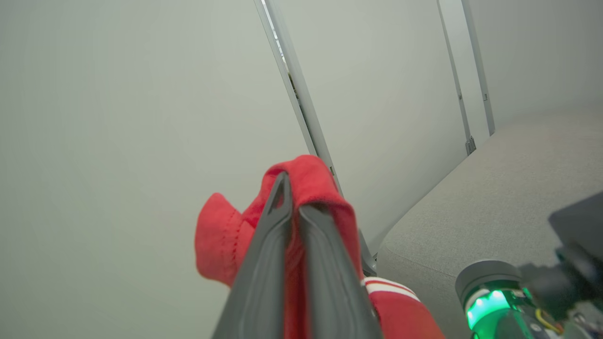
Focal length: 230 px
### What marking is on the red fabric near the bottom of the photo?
White stripes

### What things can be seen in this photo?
There is red fabric by dark gripper fingers, pale panels with metal strips between them, a grey speckled surface, and a dark device with a glowing green light.

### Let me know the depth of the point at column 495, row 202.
~55.3 cm

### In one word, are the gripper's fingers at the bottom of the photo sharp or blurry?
Blurry

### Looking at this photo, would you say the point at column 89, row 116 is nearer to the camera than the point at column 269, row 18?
Yep

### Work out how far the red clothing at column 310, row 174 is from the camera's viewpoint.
~9.9 cm

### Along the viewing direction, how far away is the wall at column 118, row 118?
~49.9 cm

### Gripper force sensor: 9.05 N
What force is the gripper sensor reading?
The gripper force sensor reads 9.05 N.

